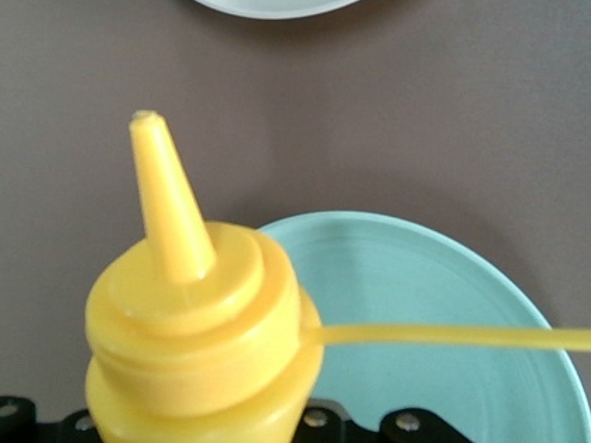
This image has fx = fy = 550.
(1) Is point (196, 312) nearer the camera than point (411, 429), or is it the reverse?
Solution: Point (196, 312)
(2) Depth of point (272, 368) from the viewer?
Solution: 10.3 centimeters
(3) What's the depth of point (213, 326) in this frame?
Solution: 9.6 centimeters
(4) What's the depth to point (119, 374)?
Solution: 9.8 centimeters
